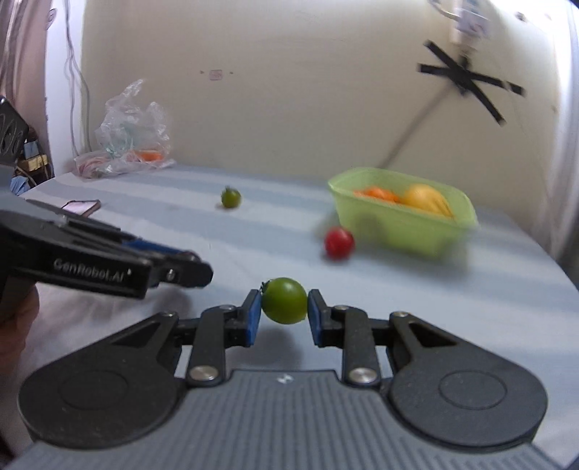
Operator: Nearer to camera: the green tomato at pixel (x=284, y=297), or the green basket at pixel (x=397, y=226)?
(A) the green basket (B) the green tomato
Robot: B
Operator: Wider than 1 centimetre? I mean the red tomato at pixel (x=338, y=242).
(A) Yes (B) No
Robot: A
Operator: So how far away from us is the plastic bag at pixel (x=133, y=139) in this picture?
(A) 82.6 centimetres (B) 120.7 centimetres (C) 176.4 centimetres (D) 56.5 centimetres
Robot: D
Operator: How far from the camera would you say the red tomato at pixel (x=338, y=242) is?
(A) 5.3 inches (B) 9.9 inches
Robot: B
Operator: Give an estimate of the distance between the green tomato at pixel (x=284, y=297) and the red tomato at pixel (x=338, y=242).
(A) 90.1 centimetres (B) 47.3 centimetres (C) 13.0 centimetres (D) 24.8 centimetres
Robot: C
